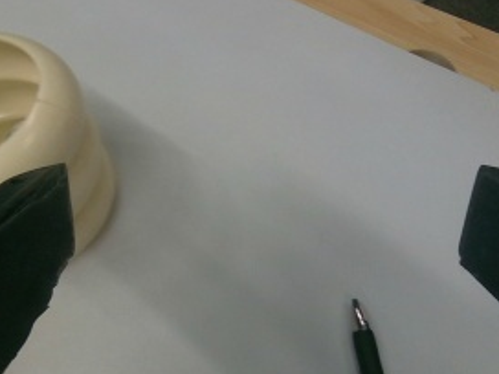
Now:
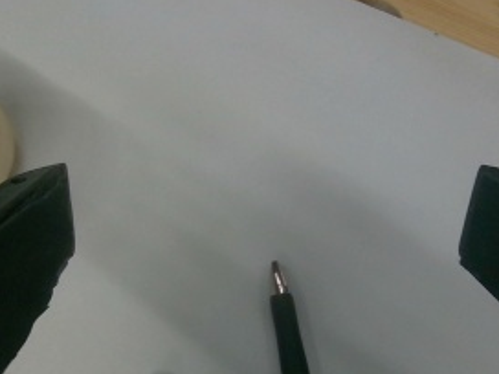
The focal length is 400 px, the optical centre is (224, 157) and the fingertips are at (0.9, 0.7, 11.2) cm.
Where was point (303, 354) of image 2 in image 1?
out of view
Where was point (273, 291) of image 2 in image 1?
[355, 327]
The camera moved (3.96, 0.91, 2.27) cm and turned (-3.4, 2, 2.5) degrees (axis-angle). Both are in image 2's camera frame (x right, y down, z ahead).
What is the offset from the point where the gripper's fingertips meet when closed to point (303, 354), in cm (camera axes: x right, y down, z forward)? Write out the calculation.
In image 1: out of view, so can't triangulate
Depth ≈ 17.3 cm
Right of the camera = (x - centre x) × depth / focal length = (303 - 224) × 17.3 / 400 = 3.4 cm
Down from the camera = (y - centre y) × depth / focal length = (354 - 157) × 17.3 / 400 = 8.5 cm
From the fingertips = (right, down, depth) - fingertips = (3.4, 8.5, 17.3) - (0.9, 0.7, 11.2) = (2.5, 7.8, 6.1) cm
If I closed now, would that point be between the fingertips? no
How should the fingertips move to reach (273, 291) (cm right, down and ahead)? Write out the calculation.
In image 1: (355, 327)
Lens distortion: small
Corrected for the turn = (355, 327) rotated by (3.4, -2, -2.5) degrees = (343, 293)
Parallax in x = 343 - 273 = 70 px
Pixels from centre = 343 - 224 = 119 px
Depth = (focal length × move right - pixels from centre × move ahead) / parallax = (400 × 3.96 - 119 × 2.27) / 70 = (1584 - 270.13) / 70 = 1313.87 / 70 = 18.8 cm
Right of the camera = (x - centre x) × depth / focal length = (273 - 224) × 18.8 / 400 = 2.3 cm
Down from the camera = (y - centre y) × depth / focal length = (291 - 157) × 18.8 / 400 = 6.3 cm
From the fingertips = (right, down, depth) - fingertips = (2.3, 6.3, 18.8) - (0.9, 0.7, 11.2) = (1.4, 5.6, 7.6) cm
If I closed now, would that point be between the fingertips? no
